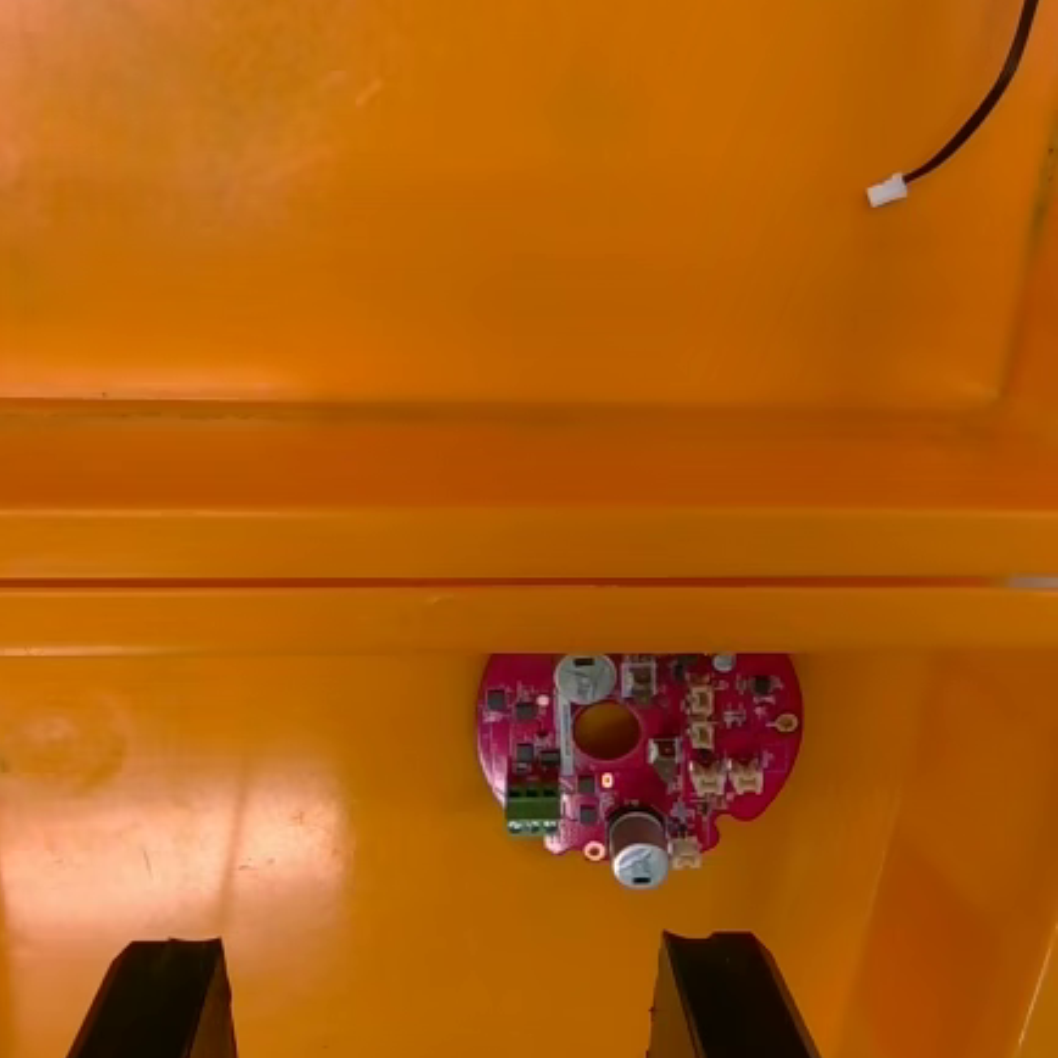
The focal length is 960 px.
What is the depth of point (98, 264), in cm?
22.6
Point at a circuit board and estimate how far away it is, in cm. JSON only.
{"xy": [559, 752], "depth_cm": 27.7}
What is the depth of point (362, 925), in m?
0.299
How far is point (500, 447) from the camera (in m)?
0.223
